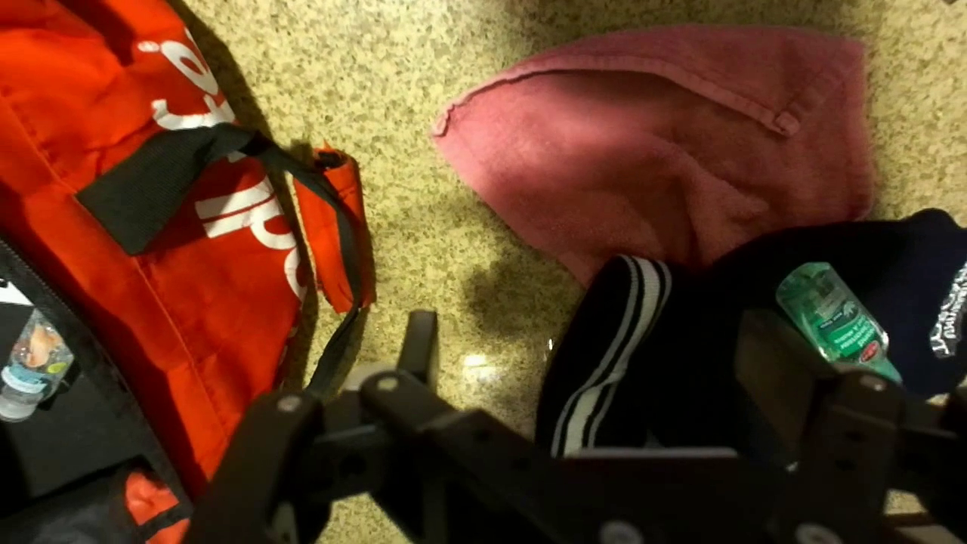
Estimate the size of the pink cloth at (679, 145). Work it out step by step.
True size ≈ 25.1 cm
Opposite edges: (464, 180), (863, 117)
Size in the image = √((863 - 464)² + (180 - 117)²) = 404 px
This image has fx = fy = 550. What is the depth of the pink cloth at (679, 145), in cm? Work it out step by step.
Depth = focal length × true size / size in the image = 550 × 25.1 / 404 = 34.2 cm
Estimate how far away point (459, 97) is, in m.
0.332
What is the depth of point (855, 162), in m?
0.353
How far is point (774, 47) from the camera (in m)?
0.323
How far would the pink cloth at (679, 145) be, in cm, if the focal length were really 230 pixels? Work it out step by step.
Depth = focal length × true size / size in the image = 230 × 25.1 / 404 = 14.3 cm
